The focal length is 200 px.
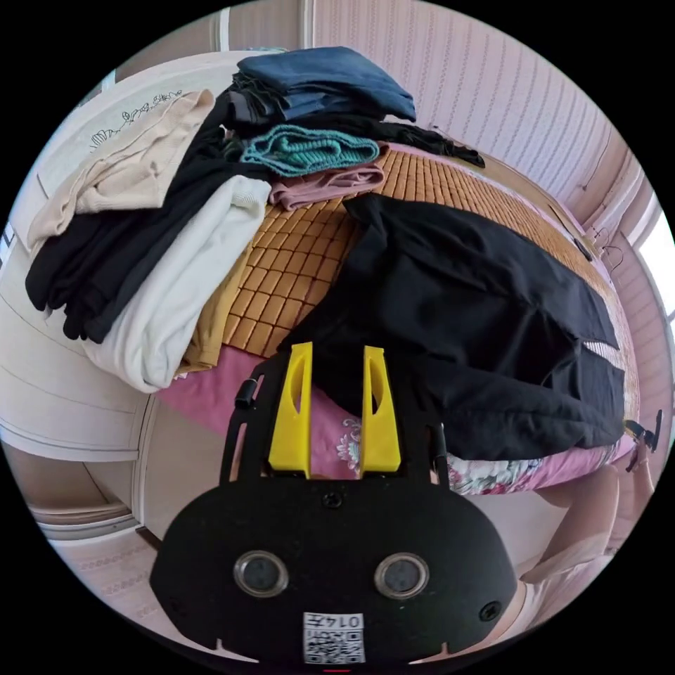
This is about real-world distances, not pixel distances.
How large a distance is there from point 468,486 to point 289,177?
22.24 inches

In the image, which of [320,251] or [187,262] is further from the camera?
[320,251]

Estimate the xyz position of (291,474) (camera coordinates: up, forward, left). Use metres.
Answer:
(-0.045, 0.060, 0.017)

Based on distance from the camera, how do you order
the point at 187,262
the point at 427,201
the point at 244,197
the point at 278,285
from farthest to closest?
the point at 427,201
the point at 278,285
the point at 244,197
the point at 187,262

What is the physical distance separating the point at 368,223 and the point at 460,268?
0.463 ft

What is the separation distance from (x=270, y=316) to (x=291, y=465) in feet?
0.642

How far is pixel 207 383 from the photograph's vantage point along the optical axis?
202 millimetres

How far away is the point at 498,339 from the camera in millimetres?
195

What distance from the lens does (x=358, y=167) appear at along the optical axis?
301 millimetres

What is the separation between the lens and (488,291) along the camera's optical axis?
21.3cm

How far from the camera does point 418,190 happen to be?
35.8 centimetres

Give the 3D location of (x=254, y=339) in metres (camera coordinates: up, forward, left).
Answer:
(0.006, 0.217, 0.098)

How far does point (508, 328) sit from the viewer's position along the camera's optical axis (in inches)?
7.63

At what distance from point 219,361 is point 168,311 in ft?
0.317

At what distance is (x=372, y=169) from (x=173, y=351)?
17.96 inches

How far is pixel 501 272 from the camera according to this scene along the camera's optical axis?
0.694ft

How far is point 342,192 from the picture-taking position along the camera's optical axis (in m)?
0.322

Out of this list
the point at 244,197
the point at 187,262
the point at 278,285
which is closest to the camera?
the point at 187,262

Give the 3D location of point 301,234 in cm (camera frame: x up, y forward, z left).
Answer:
(17.3, 27.9, 6.0)

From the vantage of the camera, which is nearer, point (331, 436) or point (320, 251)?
point (331, 436)

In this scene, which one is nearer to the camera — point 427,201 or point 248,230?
point 248,230

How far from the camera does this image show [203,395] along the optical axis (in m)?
0.199

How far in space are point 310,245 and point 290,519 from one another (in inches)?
11.92
